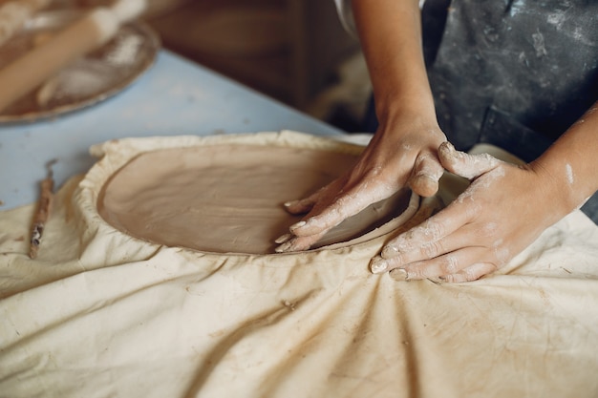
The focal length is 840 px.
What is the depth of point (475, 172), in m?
0.723
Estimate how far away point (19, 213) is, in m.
0.883
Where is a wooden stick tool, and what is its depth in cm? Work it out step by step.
Position in the image: (42, 211)
Edge pixels: (32, 258), (53, 159)
Span in the image = √((53 − 32)² + (258 − 159)²) = 101 px
Real span ≈ 10.5 cm
Depth = focal length × real span ÷ span in the image = 840 × 10.5 ÷ 101 = 87.3 cm
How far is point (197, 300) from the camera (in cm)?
71.2
